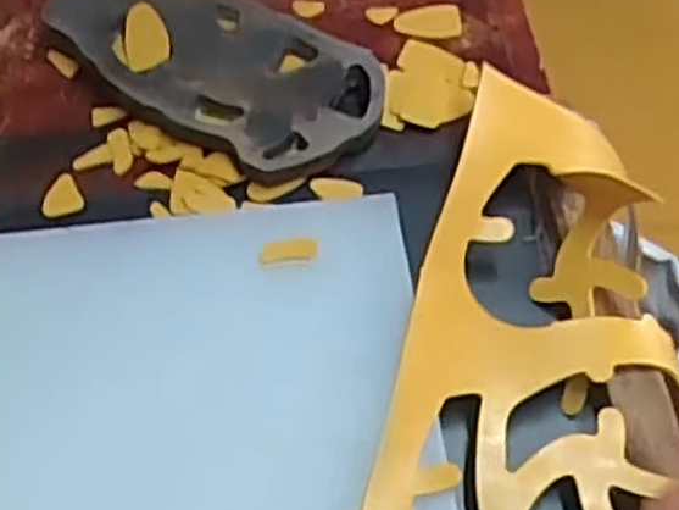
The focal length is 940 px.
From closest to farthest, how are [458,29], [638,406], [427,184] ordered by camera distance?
[638,406], [427,184], [458,29]

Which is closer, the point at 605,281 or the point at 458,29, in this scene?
the point at 605,281

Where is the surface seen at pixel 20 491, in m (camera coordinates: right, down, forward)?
(-0.176, 0.130, 0.516)

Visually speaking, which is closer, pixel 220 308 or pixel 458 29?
pixel 220 308

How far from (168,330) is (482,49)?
0.292 metres

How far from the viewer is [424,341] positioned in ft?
1.623

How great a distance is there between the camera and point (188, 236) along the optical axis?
1.760 ft

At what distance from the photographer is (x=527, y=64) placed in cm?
65.6

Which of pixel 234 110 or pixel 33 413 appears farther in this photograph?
pixel 234 110

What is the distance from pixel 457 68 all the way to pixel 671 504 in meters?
0.390

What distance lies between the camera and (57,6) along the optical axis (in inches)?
24.38

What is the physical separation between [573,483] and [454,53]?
0.312 m

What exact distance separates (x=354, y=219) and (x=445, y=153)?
0.097 meters

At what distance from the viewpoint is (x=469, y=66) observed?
638 mm

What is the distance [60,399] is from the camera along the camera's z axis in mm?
525

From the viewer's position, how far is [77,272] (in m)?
0.527

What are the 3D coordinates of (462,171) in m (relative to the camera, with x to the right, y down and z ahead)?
(0.070, -0.047, 0.537)

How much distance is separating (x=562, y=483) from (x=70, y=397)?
0.271m

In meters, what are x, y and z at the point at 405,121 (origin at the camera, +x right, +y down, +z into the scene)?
(0.042, -0.085, 0.609)

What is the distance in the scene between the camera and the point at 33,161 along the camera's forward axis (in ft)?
1.964

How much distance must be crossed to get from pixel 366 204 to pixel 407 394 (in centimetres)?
12.5

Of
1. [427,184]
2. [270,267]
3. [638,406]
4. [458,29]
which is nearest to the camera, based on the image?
[638,406]

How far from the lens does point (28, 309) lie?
52.1cm
